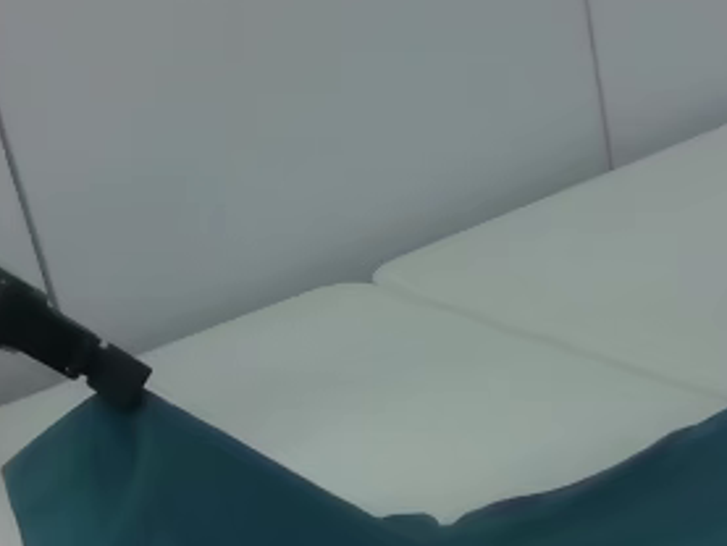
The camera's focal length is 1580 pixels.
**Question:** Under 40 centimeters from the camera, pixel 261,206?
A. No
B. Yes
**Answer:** A. No

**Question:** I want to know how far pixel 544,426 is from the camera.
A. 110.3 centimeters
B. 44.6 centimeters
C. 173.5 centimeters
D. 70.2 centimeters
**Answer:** D. 70.2 centimeters

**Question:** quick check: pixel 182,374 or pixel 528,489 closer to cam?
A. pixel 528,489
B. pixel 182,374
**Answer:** A. pixel 528,489

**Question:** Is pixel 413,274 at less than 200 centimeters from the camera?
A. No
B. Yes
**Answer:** B. Yes

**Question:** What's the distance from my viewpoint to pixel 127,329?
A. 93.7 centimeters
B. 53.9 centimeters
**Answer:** A. 93.7 centimeters

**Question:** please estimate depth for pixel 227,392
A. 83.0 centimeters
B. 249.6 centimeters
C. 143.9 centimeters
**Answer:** A. 83.0 centimeters

